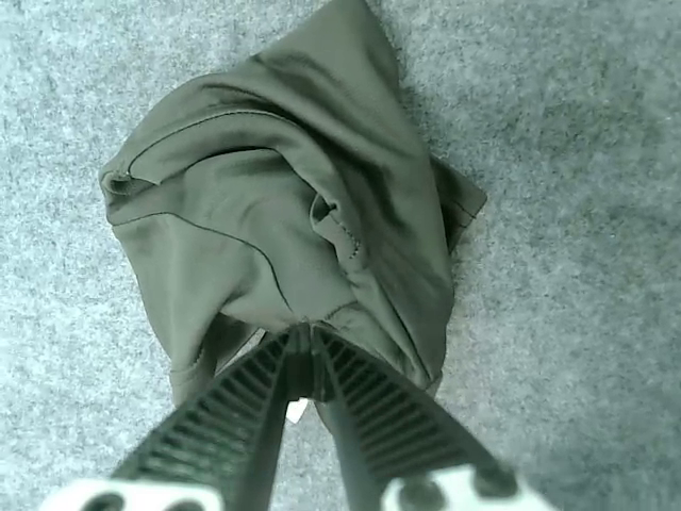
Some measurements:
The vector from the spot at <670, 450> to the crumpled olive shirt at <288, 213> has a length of 222 mm.
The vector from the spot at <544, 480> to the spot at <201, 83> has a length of 248 mm.
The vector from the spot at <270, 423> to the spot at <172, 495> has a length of 26 mm.
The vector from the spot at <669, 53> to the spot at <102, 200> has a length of 276 mm.
